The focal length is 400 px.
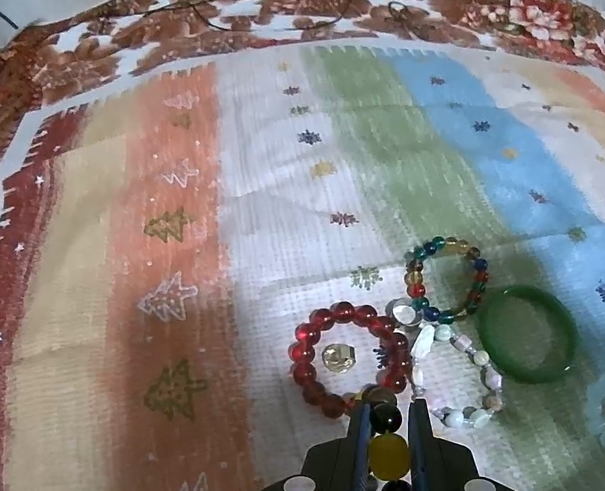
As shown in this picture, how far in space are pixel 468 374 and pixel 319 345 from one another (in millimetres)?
92

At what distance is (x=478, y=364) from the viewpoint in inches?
8.43

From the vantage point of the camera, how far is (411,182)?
32.9 cm

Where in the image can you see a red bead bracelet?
(346, 360)

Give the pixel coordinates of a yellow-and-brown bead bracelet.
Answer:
(386, 454)

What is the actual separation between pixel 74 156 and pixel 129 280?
211mm

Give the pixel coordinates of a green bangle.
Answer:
(530, 334)

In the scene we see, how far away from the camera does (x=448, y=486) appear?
0.221 ft

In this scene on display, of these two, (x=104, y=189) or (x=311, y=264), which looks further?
(x=104, y=189)

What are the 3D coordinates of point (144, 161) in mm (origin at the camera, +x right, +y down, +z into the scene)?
(-156, -85, 361)

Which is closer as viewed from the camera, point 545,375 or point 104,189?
point 545,375

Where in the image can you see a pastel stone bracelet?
(462,376)

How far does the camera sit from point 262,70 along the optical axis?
0.487 meters

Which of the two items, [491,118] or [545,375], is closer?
[545,375]

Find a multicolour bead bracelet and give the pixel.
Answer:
(446, 279)

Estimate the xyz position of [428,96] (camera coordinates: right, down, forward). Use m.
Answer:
(0.142, -0.187, 0.442)

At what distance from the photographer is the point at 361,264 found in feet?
0.885

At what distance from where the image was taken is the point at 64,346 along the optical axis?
0.775ft

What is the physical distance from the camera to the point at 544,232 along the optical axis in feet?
0.948

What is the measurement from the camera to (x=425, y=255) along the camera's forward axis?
0.266m

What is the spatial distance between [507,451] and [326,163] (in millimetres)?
268

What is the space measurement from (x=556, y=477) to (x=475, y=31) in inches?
30.65
